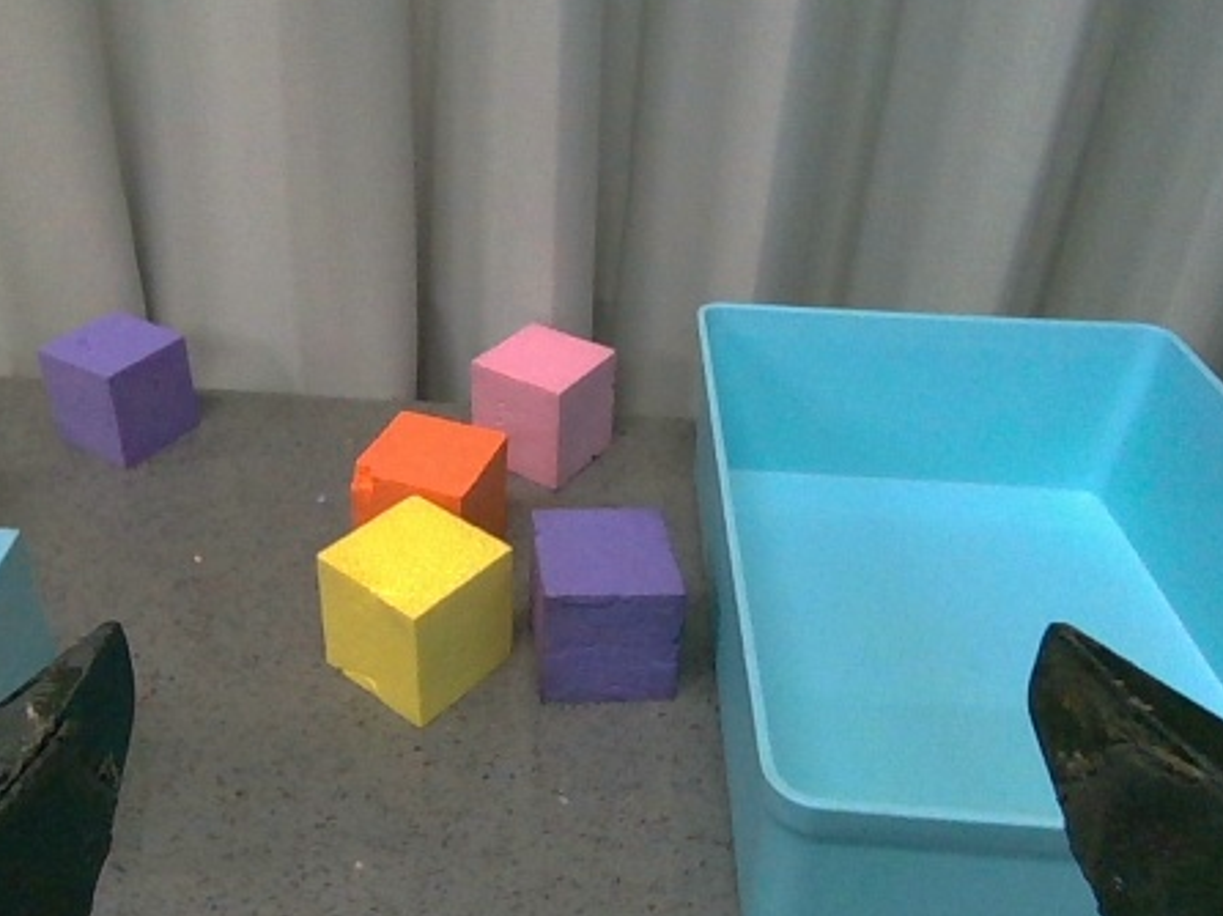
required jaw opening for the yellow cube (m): 0.087
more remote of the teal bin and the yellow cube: teal bin
